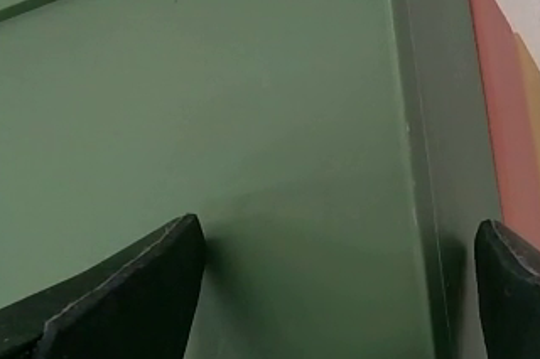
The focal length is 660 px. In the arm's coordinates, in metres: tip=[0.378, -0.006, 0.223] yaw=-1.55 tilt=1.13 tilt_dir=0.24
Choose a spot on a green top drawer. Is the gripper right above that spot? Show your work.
Green top drawer: pixel (252, 63)
Spot straight below the gripper: (338, 235)
Offset right in the image: about -0.014 m
Offset up in the image: about 0.037 m
Image right, in the arm's axes = (cos(yaw), sin(yaw)) = (cos(-1.55), sin(-1.55)) = (0.021, -1.000)
Image up, in the arm's axes = (-sin(yaw), cos(yaw)) = (1.000, 0.021)
Move = offset right * image right + offset up * image up = -0.014 * (0.021, -1.000) + 0.037 * (1.000, 0.021) = (0.037, 0.015) m
Target = tip + move = (0.378, -0.006) + (0.037, 0.015) = (0.415, 0.009) m
Length of the move = sqrt(0.037^2 + 0.015^2) = 0.040 m
Lined up (within 0.02 m)? 0.040 >= 0.02, so no
